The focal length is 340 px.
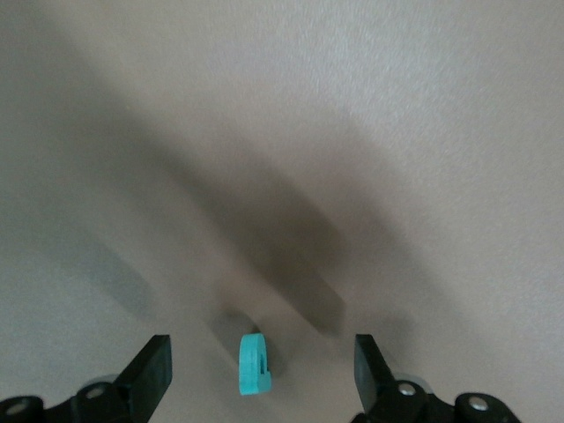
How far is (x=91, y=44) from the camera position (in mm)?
138

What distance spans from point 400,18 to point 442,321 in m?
0.13

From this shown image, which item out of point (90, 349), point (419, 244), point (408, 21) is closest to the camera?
point (408, 21)

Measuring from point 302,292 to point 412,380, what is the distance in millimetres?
71

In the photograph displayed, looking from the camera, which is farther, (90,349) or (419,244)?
(90,349)

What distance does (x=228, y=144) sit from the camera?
0.14 meters

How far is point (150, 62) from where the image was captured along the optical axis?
0.451 ft

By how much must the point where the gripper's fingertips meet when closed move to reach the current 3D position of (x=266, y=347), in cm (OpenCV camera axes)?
(0.1, 0.3, 0.3)

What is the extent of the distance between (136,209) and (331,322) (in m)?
0.10

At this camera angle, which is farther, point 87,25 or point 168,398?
point 168,398

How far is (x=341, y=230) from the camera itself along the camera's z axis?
0.488 ft

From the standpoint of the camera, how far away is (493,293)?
151mm

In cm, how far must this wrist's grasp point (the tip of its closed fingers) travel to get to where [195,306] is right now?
3.8

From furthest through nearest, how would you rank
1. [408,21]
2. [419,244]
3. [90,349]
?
[90,349] → [419,244] → [408,21]

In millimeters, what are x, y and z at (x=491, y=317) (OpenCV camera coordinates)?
(94, 47, 154)

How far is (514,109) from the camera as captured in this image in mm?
131

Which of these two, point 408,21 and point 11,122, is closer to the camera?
point 408,21

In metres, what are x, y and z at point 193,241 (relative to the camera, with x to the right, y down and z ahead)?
(-0.042, 0.012, 0.156)

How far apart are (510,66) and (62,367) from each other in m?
0.25

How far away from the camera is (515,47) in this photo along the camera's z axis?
0.13 meters

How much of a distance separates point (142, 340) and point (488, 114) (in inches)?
7.42

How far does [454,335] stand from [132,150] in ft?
0.55

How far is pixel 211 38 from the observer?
133mm

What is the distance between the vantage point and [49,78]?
0.467 ft

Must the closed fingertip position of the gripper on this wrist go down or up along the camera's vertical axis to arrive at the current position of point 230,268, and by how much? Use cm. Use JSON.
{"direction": "up", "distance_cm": 3.8}

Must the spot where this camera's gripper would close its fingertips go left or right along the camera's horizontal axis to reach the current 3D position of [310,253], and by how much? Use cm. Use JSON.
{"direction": "right", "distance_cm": 2.2}

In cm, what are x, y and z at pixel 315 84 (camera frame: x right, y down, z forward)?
(1.2, -5.2, 13.5)
